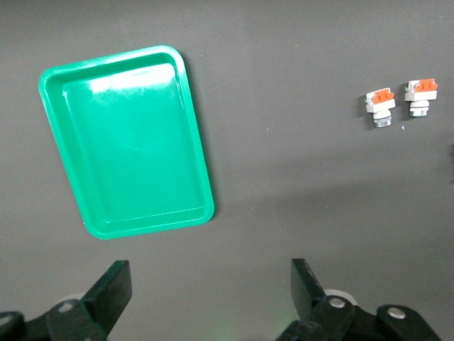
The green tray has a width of 26.0 centimeters.
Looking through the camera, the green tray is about 51.3 centimeters away.
